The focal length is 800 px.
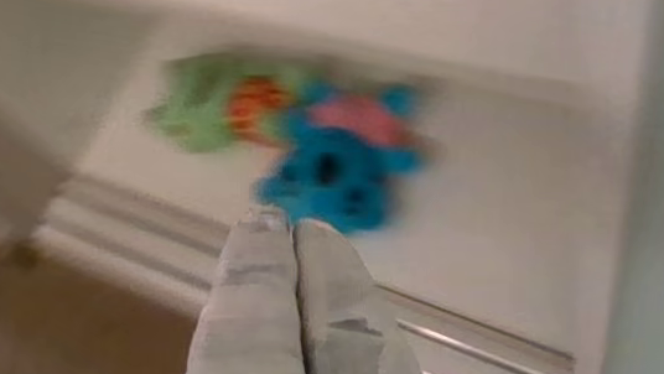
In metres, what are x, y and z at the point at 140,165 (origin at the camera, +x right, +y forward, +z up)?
(-0.247, 1.008, 0.027)

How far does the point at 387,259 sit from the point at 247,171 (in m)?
0.210

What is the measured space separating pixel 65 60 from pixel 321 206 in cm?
38.6

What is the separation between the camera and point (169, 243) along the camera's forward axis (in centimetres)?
95.9

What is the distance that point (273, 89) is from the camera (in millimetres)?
924

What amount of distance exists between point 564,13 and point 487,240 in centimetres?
49.1

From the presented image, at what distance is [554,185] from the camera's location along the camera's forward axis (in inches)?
33.99

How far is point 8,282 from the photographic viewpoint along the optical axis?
3.554 feet

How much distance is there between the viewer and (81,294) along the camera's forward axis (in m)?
1.044

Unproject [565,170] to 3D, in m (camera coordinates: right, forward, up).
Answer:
(0.235, 0.865, 0.014)

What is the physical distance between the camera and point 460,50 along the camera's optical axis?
393 mm

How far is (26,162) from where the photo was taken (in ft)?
3.201

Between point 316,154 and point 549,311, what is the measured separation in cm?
27.9

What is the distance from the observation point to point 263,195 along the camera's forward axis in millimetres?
852

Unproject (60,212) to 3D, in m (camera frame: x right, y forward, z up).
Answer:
(-0.362, 1.024, -0.033)

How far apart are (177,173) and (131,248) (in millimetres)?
109

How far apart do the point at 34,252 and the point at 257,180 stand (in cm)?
36.2

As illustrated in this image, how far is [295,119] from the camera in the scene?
35.03 inches
